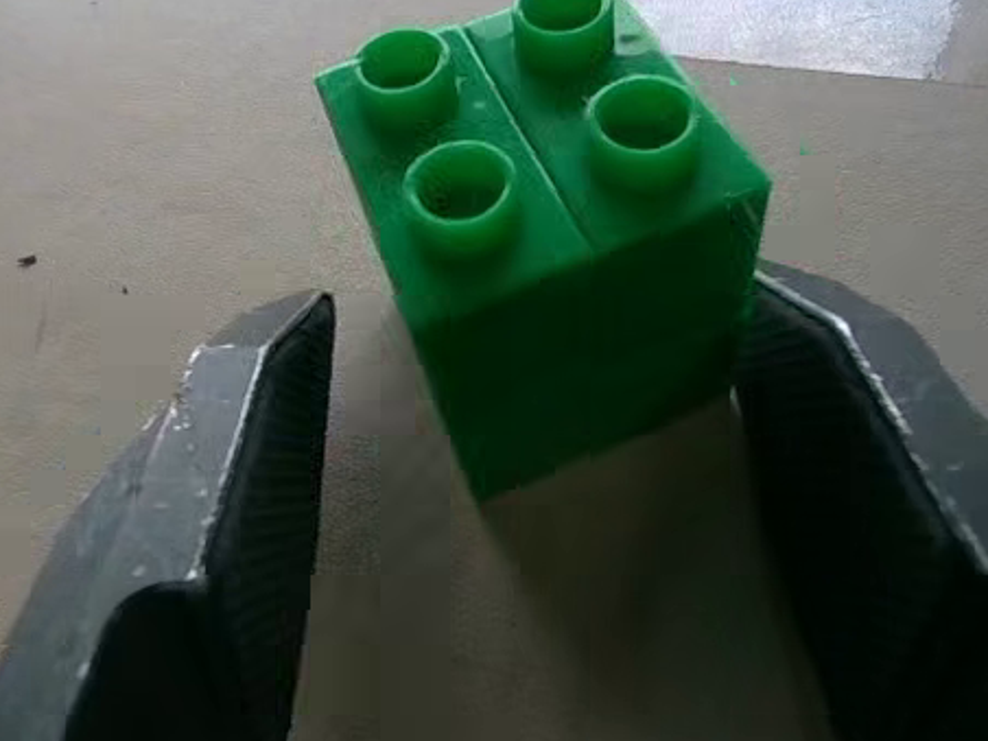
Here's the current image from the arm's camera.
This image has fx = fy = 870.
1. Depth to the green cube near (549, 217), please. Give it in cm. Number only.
7.9
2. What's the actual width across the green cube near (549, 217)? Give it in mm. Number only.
34
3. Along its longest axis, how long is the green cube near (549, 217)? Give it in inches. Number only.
2.0
